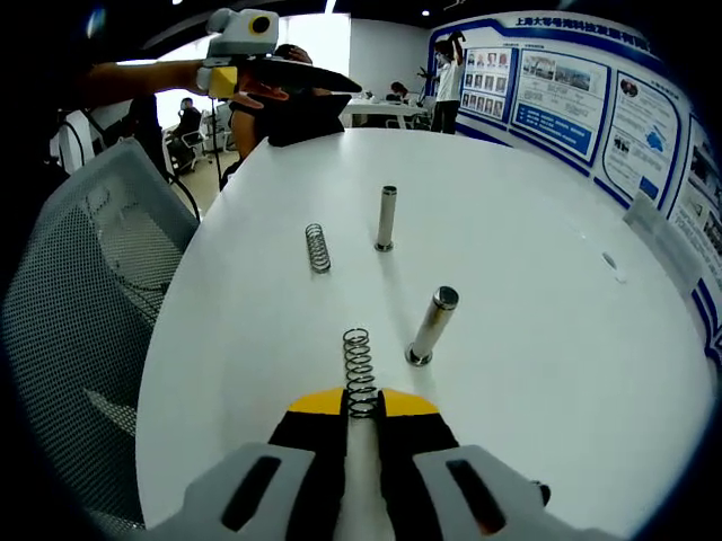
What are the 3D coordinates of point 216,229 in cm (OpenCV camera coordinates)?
(-17.1, -5.7, 23.1)

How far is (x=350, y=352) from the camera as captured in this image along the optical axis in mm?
139

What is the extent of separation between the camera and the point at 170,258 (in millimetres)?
212

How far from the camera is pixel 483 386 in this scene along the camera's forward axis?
0.405 ft

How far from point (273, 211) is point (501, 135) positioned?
3105mm

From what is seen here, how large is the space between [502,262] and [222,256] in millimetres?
272

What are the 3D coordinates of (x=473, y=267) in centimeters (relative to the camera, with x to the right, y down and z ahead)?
(9.7, -1.0, 19.9)

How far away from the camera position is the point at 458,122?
9.657 ft

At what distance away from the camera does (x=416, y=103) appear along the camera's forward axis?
1.79 metres

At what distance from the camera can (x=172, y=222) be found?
215mm

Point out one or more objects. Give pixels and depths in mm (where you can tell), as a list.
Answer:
- mesh chair (79, 283)
- tilted-looking pin (431, 327): 109 mm

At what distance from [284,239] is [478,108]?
356.9cm

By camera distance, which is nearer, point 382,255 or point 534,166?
point 382,255

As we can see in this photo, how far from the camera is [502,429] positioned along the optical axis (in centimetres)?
10.2

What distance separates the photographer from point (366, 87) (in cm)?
340.2

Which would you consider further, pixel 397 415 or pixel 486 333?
pixel 486 333

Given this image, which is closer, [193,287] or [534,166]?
[193,287]

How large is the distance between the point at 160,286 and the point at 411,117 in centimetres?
256.7
